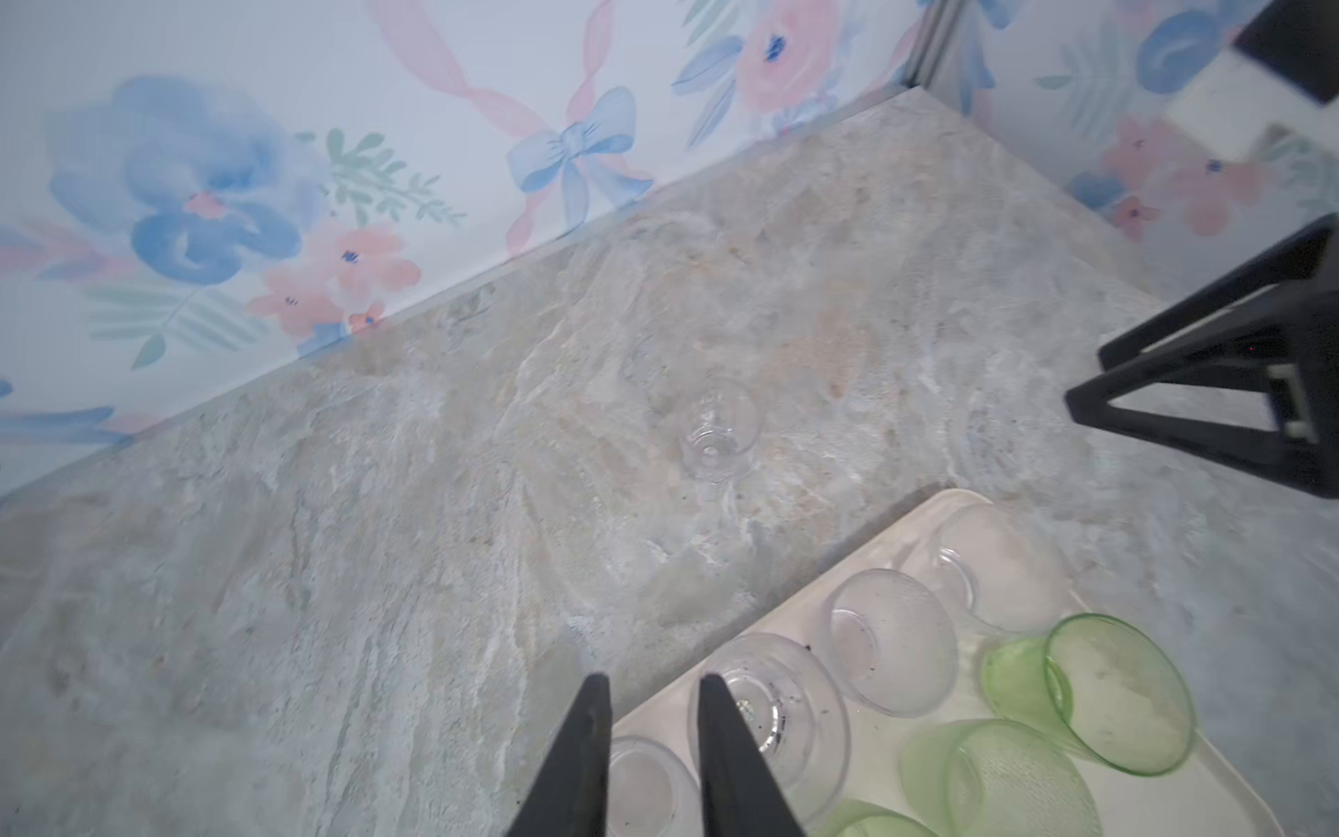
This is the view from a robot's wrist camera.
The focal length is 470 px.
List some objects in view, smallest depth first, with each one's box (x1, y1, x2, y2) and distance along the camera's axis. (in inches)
- green plastic cup: [899, 719, 1102, 837]; 9.5 in
- green plastic cup: [981, 614, 1196, 776]; 12.2 in
- clear plastic cup: [900, 504, 1072, 634]; 14.1 in
- small clear glass: [675, 379, 762, 483]; 16.6 in

